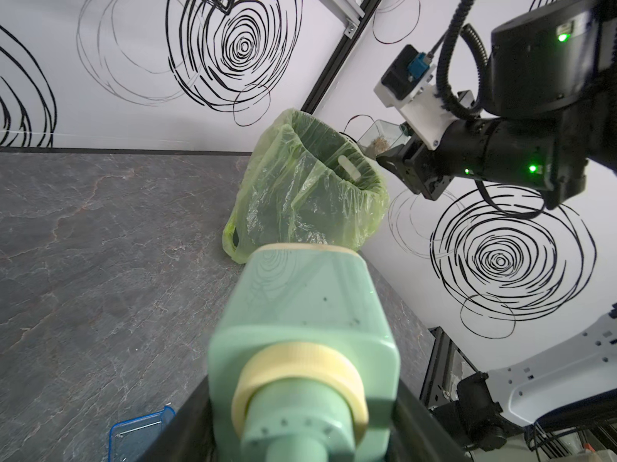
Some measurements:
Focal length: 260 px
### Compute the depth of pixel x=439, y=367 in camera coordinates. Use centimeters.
63.4 cm

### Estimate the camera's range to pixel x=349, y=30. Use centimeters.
71.8 cm

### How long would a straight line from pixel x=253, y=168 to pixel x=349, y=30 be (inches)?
23.0 in

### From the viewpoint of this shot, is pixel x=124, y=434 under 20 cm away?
no

